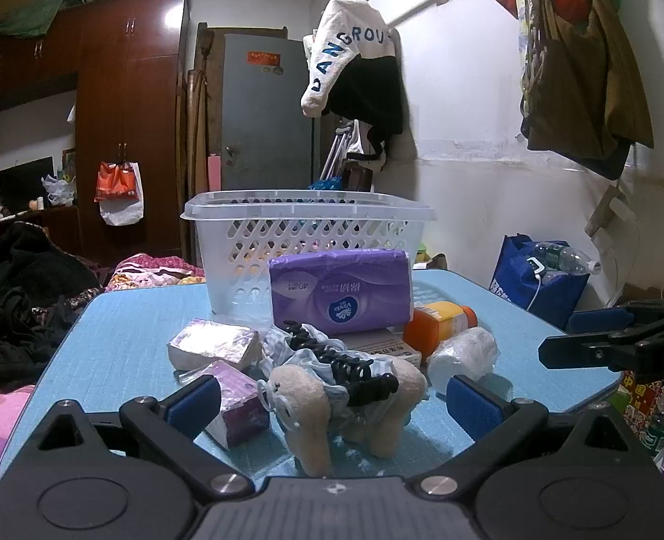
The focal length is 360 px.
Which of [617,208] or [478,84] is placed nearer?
[617,208]

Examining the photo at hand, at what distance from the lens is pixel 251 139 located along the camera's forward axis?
2.672 m

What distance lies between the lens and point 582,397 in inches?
9.86

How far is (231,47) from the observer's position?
2.380 metres

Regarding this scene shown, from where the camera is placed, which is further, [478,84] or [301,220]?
[478,84]

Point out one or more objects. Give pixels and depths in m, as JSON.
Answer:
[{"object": "plush toy", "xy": [333, 407], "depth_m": 0.167}, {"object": "blue bag", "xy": [539, 274], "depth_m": 0.735}, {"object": "white wrapped roll", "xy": [461, 358], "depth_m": 0.249}, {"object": "white perforated basket", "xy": [307, 236], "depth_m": 0.369}, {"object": "blue table", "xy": [133, 335], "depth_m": 0.334}, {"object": "purple tissue pack", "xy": [339, 290], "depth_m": 0.290}]

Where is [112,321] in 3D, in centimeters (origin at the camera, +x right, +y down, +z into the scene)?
(-26.1, 5.7, 36.1)

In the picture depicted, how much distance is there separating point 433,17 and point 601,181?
101.1 cm

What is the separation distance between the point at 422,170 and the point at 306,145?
5.552 ft

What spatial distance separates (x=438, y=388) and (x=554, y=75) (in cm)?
62.3

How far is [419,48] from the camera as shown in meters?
1.301

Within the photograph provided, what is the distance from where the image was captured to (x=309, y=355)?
0.202m

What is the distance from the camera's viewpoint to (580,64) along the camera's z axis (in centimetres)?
48.4

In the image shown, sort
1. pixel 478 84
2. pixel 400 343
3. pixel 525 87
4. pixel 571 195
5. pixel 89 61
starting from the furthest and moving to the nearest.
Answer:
1. pixel 89 61
2. pixel 478 84
3. pixel 571 195
4. pixel 525 87
5. pixel 400 343

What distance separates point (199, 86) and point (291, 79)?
2.481 ft

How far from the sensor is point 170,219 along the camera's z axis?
7.701 feet

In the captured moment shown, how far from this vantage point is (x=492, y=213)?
105.2 cm

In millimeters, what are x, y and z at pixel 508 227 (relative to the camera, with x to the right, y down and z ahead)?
(540, -138, 990)
